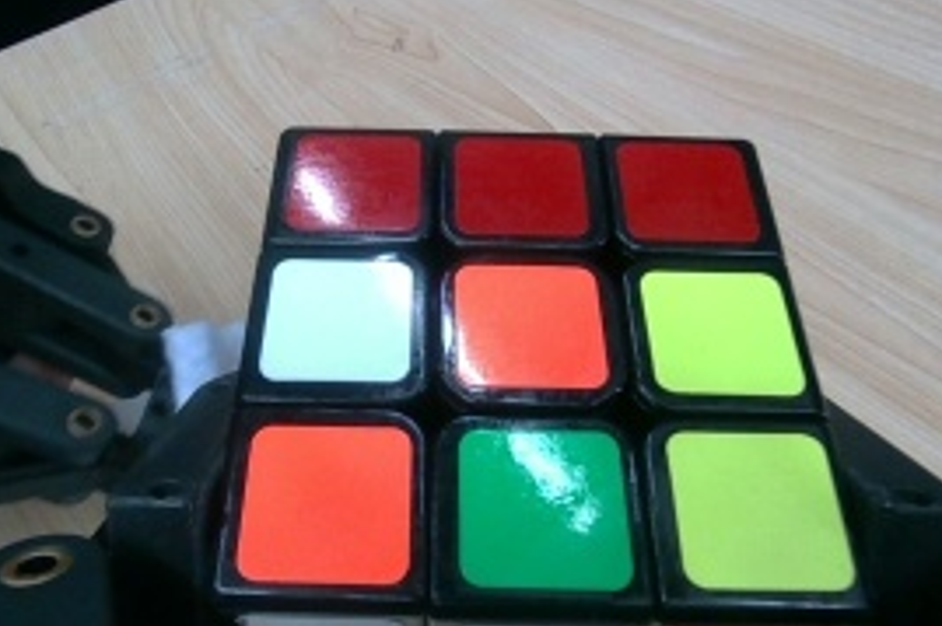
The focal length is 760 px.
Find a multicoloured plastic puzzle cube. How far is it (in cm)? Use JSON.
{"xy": [527, 365], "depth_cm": 6.5}
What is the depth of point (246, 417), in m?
0.063
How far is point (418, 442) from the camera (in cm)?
6.2
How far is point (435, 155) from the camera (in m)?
0.078
